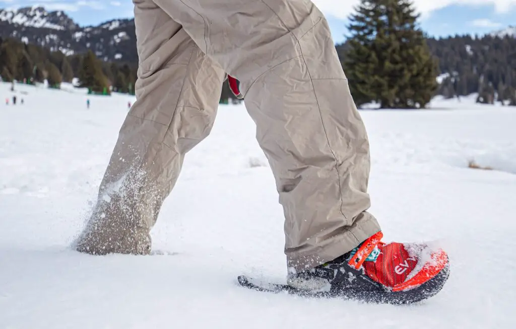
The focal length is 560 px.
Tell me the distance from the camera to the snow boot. 1.090 metres
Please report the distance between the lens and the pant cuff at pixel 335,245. 1.084 metres
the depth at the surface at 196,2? 1.141 metres
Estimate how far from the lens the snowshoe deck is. 1.082 metres
